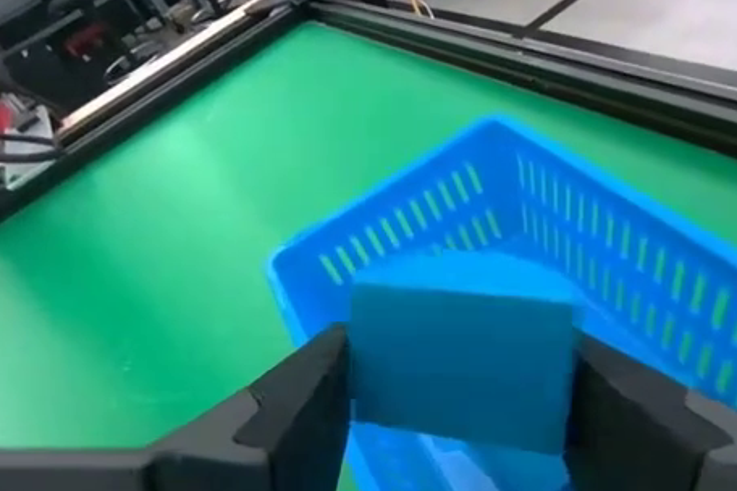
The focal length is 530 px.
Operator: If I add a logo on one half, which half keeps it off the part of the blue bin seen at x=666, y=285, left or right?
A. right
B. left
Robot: B. left
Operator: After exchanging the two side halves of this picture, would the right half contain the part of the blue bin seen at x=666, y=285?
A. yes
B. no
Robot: B. no
